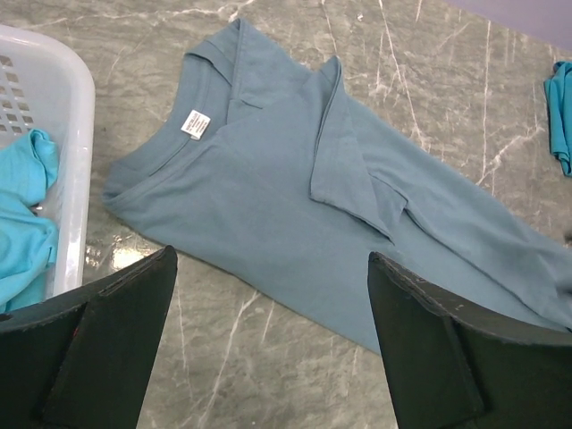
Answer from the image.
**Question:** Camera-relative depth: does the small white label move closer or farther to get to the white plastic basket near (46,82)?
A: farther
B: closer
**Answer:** B: closer

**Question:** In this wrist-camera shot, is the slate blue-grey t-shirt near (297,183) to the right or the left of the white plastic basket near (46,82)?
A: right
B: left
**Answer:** A: right

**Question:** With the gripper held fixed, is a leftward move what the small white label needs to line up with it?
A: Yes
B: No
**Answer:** B: No

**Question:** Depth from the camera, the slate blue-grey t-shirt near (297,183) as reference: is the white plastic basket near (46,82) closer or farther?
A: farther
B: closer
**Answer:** B: closer

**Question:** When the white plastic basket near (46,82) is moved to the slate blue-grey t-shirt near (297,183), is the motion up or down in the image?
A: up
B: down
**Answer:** B: down

